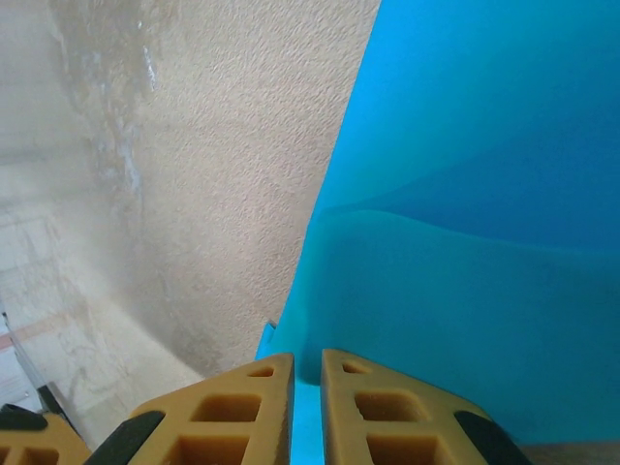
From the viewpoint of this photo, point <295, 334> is four inches away.
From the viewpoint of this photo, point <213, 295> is five inches away.
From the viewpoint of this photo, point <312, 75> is three inches away.
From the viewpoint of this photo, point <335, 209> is three inches away.
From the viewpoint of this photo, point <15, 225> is thirteen inches away.
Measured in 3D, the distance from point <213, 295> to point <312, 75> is three inches.
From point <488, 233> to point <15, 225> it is sixteen inches.
